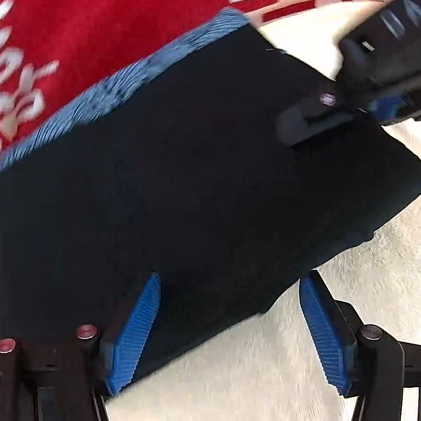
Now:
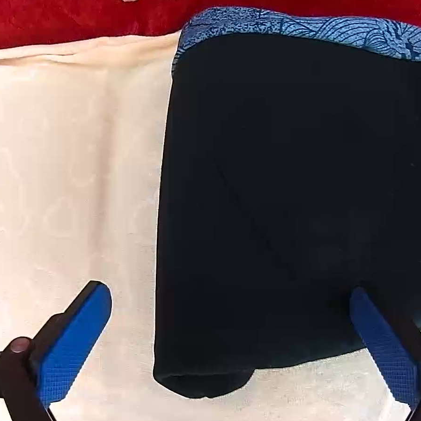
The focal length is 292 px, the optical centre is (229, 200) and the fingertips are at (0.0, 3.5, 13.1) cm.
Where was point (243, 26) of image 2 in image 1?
[7, 162]
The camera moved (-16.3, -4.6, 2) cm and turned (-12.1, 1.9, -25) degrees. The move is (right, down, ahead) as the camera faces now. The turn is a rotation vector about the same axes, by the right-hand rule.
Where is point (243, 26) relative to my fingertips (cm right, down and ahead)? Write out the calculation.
Same point in image 1: (7, 162)
Lens distortion: too large to triangulate
Estimated depth ≈ 14.2 cm
Right of the camera ≈ 0.8 cm
Down from the camera ≈ -9.8 cm
From the fingertips = (right, down, depth) - fingertips = (0.8, -9.8, 14.2) - (0.0, 3.5, 13.1) = (0.8, -13.3, 1.1) cm
Is that point where the fingertips would close? no
